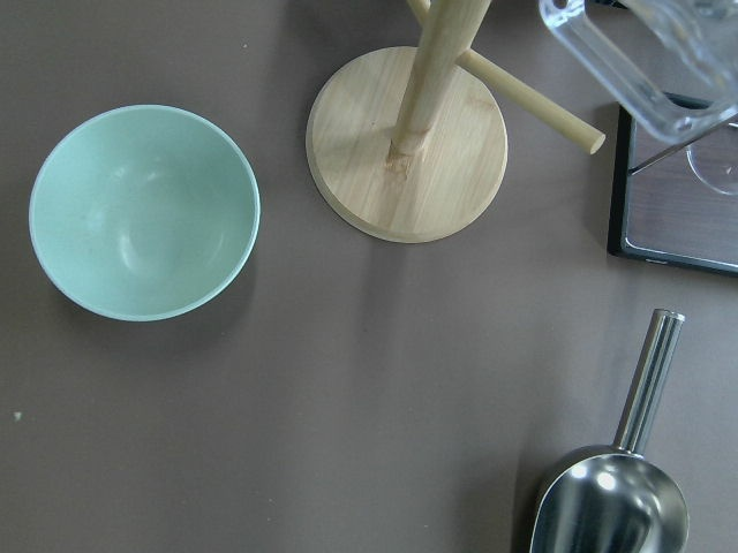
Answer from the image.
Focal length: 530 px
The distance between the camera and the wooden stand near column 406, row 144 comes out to 36.9 centimeters.
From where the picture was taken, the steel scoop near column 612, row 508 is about 34.7 centimeters away.
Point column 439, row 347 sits 38.0 centimeters from the camera.
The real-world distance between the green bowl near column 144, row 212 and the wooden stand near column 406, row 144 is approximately 18.5 centimeters.
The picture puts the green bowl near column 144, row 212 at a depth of 36.3 centimeters.
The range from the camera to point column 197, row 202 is 36.3 centimeters.
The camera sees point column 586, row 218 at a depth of 40.6 centimeters.
